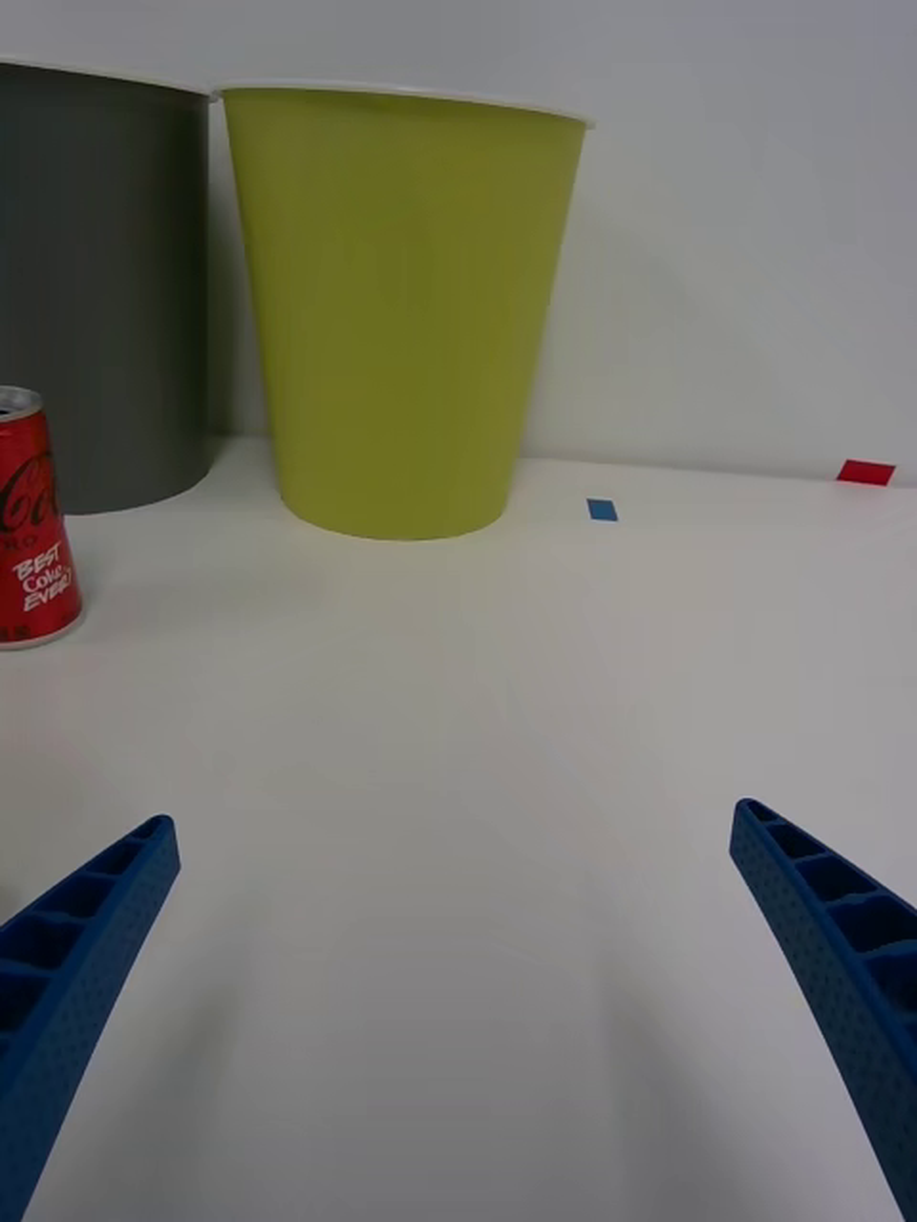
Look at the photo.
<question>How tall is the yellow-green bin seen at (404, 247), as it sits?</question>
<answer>About 224 millimeters</answer>
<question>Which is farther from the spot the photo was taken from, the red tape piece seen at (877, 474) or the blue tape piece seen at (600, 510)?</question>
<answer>The red tape piece</answer>
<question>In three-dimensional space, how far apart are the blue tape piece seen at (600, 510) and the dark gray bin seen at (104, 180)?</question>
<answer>About 352 millimeters</answer>
